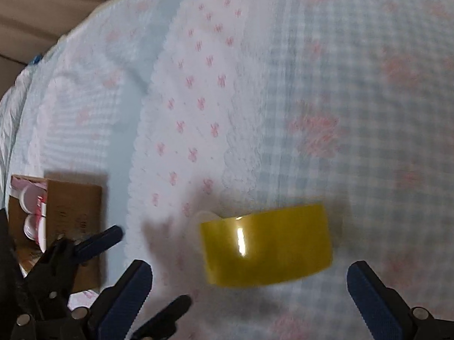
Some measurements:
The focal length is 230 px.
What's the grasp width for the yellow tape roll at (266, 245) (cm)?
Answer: Just about 4 cm.
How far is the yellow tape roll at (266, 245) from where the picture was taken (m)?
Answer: 0.12 m, roughly.
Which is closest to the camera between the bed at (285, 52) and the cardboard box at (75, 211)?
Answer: The bed is nearer.
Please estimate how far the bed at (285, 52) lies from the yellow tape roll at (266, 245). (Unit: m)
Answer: Somewhere around 0.19 m.
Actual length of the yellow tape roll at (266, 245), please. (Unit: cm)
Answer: I make the yellow tape roll at (266, 245) about 8 cm.
